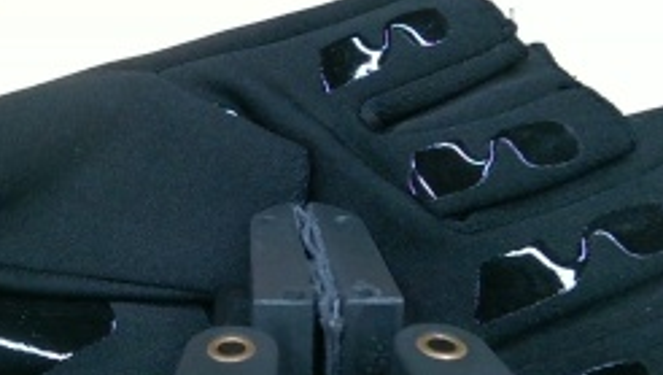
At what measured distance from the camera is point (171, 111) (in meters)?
0.11

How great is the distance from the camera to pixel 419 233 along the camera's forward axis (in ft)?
0.35

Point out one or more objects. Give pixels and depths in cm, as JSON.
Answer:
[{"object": "glove", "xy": [87, 198], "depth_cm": 10.9}]

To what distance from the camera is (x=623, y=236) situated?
0.11m

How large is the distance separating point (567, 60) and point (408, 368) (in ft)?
0.35

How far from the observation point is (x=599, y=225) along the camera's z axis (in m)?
0.11

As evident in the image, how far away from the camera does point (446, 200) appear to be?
112 mm

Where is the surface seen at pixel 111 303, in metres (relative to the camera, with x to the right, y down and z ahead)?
(-0.037, 0.019, 0.093)

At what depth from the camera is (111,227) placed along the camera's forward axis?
10.8 centimetres

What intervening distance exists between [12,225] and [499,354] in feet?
0.30

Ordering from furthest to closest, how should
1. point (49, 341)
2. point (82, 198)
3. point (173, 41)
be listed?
1. point (173, 41)
2. point (82, 198)
3. point (49, 341)

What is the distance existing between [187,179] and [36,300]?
36 mm

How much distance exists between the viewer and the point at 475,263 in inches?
4.27

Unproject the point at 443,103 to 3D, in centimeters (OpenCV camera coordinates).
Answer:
(2.2, -1.7, 12.6)

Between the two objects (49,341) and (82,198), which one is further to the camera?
(82,198)

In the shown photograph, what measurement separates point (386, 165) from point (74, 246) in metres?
0.06

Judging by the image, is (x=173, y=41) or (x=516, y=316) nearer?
(x=516, y=316)

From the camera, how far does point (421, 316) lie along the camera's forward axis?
0.09 meters
